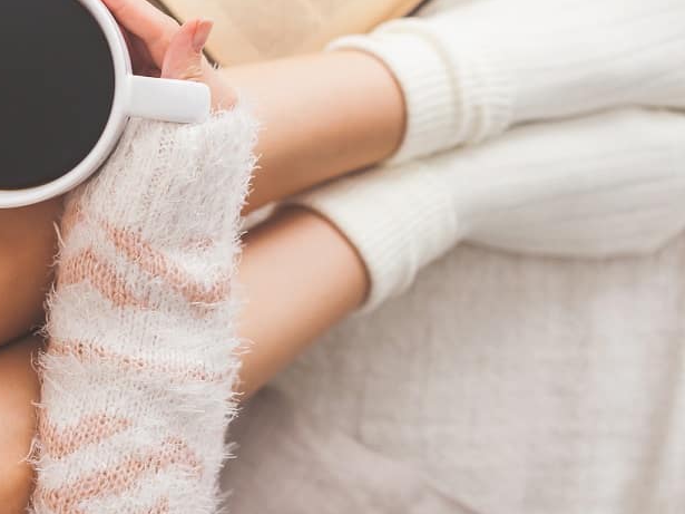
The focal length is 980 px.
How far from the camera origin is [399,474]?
0.87 meters

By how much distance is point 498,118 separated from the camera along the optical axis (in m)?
0.88

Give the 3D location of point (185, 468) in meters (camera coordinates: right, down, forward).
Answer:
(-0.10, 0.14, 0.65)

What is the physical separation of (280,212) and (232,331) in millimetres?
223

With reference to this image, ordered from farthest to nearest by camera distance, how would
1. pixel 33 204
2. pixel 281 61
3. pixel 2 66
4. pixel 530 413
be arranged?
pixel 530 413 → pixel 281 61 → pixel 33 204 → pixel 2 66

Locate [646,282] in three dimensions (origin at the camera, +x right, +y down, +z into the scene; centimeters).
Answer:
(28, 2, 96)

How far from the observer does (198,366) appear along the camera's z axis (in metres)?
0.64

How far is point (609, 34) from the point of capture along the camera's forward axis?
91cm

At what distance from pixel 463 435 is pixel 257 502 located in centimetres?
21

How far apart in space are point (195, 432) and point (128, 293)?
0.11 m

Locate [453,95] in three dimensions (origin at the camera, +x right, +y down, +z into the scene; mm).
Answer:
(95, -139, 849)

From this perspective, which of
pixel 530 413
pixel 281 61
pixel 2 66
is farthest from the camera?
pixel 530 413

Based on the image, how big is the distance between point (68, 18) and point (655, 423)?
26.6 inches

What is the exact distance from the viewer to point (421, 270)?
3.11ft

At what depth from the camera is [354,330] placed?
3.08 feet

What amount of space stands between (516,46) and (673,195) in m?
0.20

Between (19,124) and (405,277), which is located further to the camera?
(405,277)

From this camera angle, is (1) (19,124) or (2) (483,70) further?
(2) (483,70)

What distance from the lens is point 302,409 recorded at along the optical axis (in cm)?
88

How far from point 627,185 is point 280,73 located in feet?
1.15

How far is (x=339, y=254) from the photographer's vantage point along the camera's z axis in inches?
32.3

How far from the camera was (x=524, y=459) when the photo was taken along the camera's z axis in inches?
37.2

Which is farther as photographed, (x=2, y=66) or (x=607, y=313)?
(x=607, y=313)
